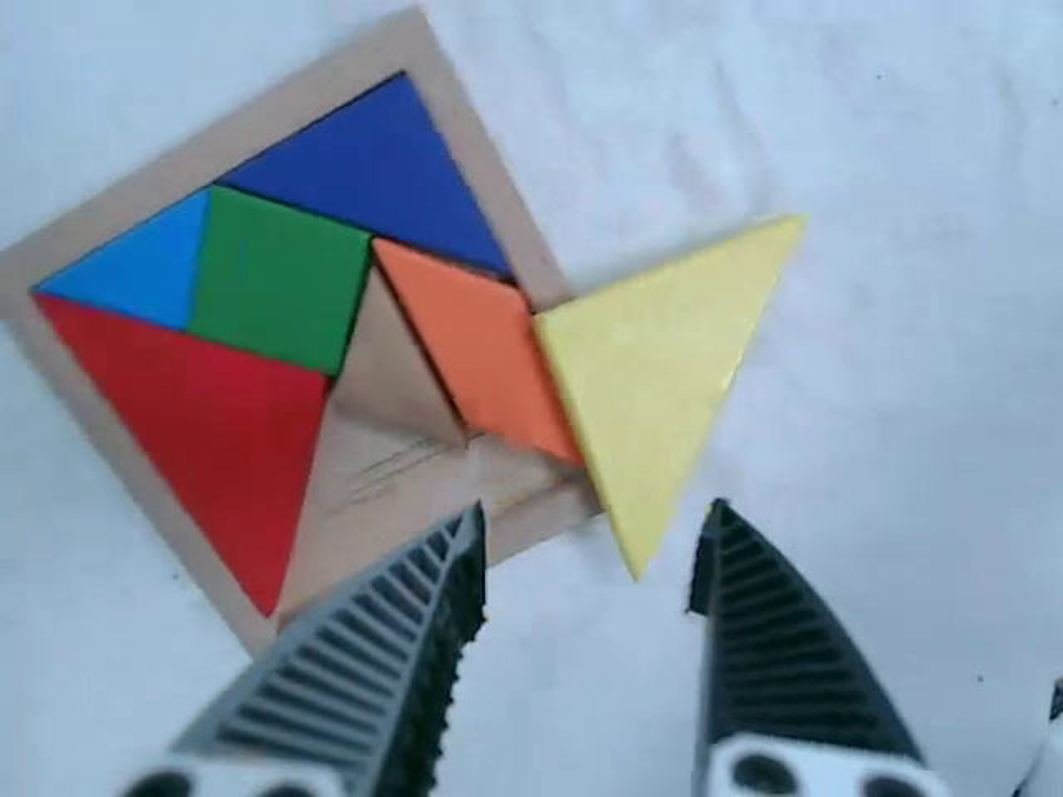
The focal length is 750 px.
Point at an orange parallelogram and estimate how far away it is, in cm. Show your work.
Pixel: (484, 349)
Endpoints: (437, 376), (533, 323)
Size in pixels = √((533 - 437)² + (376 - 323)²) = 110 px
Physical size ≈ 2.6 cm
Depth = focal length · physical size / size in pixels = 750 · 2.6 / 110 = 17.7 cm
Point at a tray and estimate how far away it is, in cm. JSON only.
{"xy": [284, 117], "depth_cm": 16.8}
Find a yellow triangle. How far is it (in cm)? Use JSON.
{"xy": [665, 382], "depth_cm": 17.4}
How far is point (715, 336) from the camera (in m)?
0.17
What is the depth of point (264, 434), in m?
0.18
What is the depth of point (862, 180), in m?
0.17
